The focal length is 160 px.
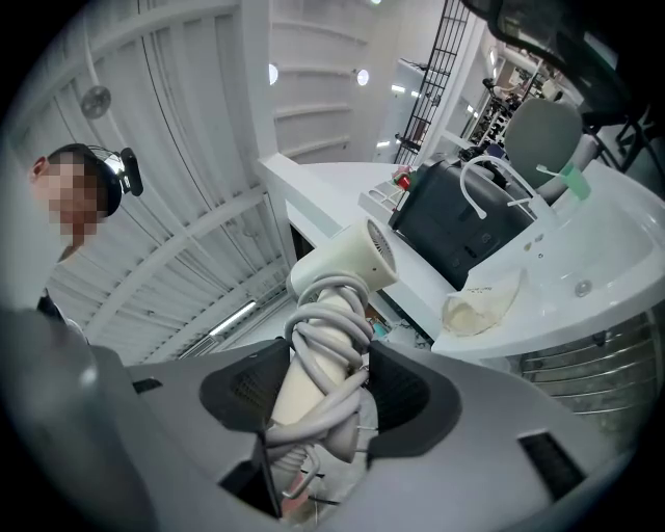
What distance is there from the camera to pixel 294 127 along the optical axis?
3.33m

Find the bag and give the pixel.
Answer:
(482, 300)

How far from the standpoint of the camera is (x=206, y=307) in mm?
2638

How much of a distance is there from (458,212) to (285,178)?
124.6cm

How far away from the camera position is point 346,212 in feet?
3.37

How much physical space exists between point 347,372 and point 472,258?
0.99 meters

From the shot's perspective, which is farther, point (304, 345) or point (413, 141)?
point (413, 141)

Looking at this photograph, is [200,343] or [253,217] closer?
[253,217]

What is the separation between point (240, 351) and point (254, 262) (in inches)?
125.10

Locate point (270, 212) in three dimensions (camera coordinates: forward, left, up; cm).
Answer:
(204.0, 82.9, 70.5)

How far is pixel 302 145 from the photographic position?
12.886 feet

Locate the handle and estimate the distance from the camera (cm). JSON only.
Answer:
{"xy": [325, 349], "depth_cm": 8.9}

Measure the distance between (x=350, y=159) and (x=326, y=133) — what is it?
1.52 m

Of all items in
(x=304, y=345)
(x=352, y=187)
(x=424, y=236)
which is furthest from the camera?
(x=352, y=187)

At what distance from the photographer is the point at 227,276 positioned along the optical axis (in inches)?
94.95

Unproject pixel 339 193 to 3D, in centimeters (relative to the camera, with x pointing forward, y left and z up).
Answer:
(112.2, -6.7, 52.5)

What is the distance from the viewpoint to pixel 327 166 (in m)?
3.05

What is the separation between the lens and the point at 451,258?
0.80 m

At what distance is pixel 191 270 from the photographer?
1.90 metres
